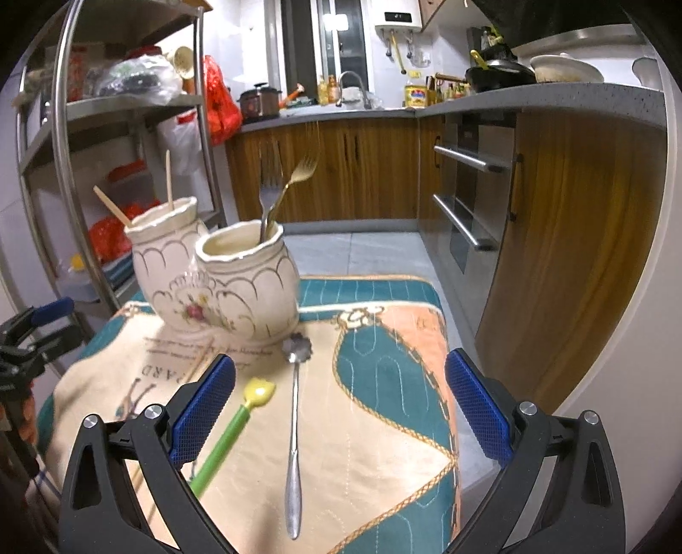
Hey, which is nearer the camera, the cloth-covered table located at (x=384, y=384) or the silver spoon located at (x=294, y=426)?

silver spoon

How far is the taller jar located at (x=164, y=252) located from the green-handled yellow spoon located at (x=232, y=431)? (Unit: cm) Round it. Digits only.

16

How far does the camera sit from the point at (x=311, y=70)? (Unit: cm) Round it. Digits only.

163

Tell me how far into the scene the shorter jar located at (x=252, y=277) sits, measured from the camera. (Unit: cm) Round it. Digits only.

20

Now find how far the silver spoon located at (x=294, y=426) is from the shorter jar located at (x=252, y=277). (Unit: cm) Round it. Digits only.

12

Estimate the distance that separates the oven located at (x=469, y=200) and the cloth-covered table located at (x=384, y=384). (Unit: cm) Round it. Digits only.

73

